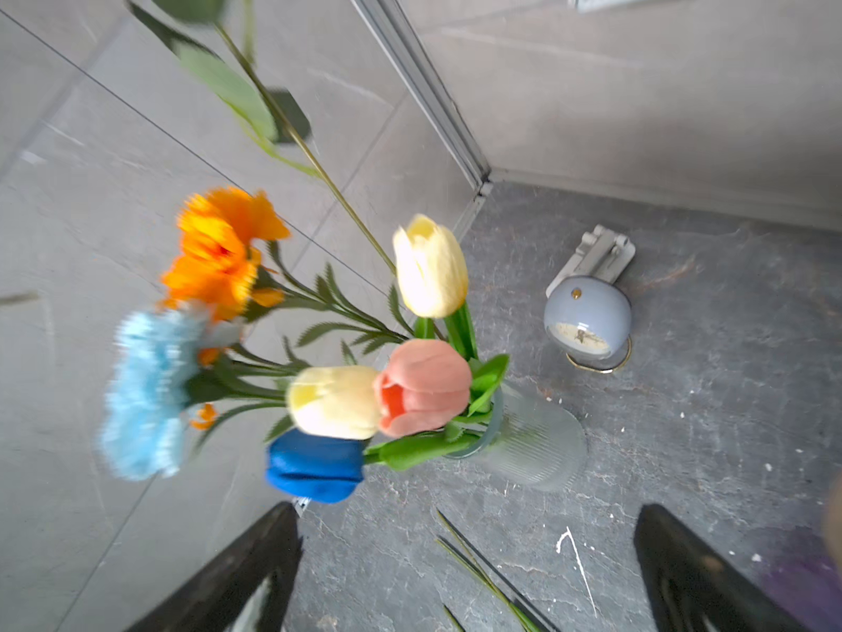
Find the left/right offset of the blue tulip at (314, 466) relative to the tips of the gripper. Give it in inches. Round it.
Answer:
About 3 inches left, I think.
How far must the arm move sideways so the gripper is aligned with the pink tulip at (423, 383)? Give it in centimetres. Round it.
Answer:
Best guess: 2 centimetres left.
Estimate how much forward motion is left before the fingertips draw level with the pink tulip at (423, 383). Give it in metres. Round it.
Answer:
Still 0.04 metres.
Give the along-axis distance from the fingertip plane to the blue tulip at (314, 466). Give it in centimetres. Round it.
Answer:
About 5 centimetres.
